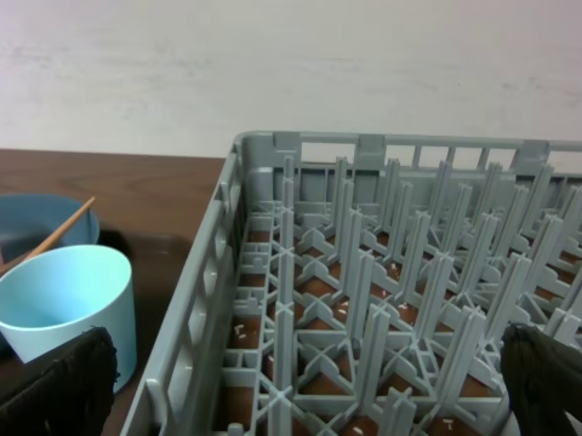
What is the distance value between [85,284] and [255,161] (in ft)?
0.690

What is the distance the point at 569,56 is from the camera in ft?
1.645

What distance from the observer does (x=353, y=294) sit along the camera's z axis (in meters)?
0.287

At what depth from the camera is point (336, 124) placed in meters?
0.569

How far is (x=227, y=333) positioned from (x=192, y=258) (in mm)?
87

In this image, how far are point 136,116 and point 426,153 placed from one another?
1.365ft

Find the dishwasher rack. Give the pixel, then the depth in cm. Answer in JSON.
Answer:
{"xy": [424, 304], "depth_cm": 28.9}

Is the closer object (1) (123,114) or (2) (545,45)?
(2) (545,45)

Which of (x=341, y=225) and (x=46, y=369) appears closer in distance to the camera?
(x=46, y=369)

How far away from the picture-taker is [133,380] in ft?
0.896

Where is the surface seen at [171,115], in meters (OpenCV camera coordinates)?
(-0.176, -0.151, 0.583)

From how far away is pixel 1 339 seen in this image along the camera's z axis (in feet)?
0.901

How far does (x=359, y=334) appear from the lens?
294 millimetres

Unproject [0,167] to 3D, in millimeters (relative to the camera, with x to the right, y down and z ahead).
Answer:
(-416, -72, 568)

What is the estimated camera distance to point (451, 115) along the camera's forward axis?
0.550m

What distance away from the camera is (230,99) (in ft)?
1.852

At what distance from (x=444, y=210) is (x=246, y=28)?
34.3 centimetres

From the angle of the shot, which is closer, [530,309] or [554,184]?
[530,309]
